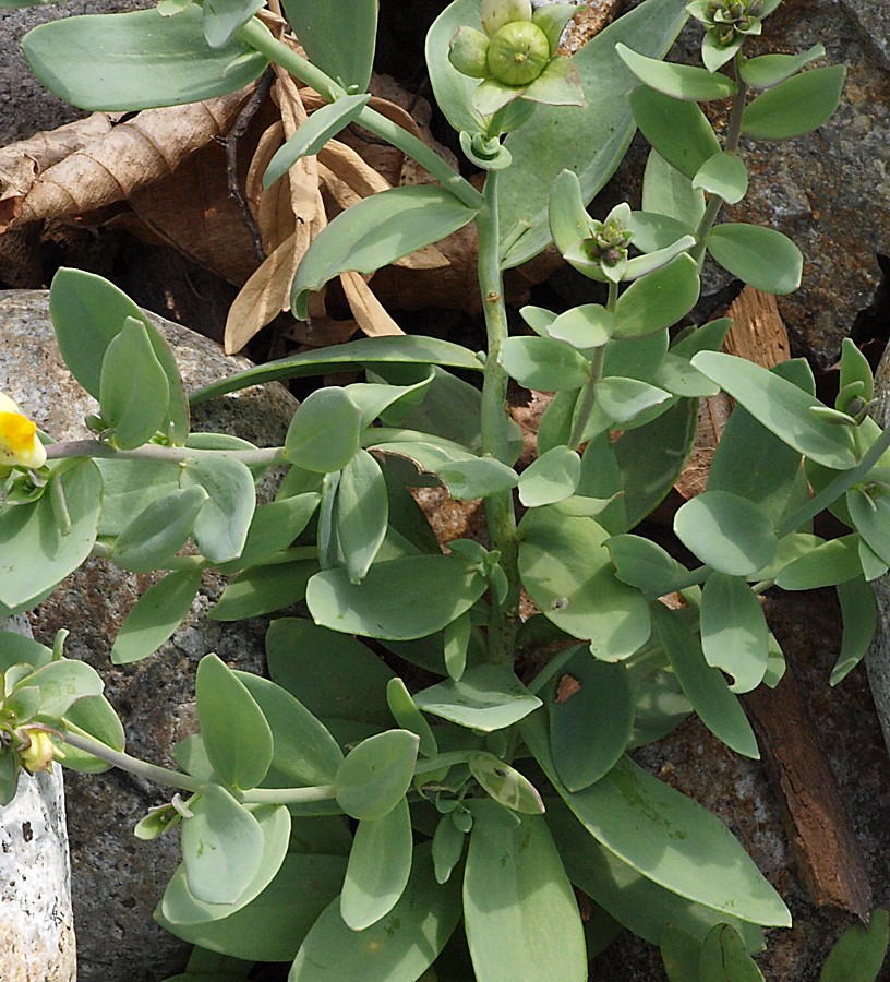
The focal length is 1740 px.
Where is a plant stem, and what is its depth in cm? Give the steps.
Location: (497, 423)
Edges: (489, 175), (506, 663)
Size in pixels = √((506 - 489)² + (663 - 175)²) = 488 px
Actual size ≈ 6.5 cm
Depth = focal length · actual size / size in pixels = 1740 · 6.5 / 488 = 23.2 cm
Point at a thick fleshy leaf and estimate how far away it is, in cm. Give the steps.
Location: (665, 838)
Edges: (521, 731), (790, 923)
Size in pixels = √((790 - 521)² + (923 - 731)²) = 330 px
Actual size ≈ 4.2 cm
Depth = focal length · actual size / size in pixels = 1740 · 4.2 / 330 = 22.1 cm
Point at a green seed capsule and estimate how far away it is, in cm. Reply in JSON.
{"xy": [518, 54], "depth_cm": 20.1}
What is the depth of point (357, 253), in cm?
22.2
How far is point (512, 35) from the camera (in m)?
0.201
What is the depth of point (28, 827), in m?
0.218
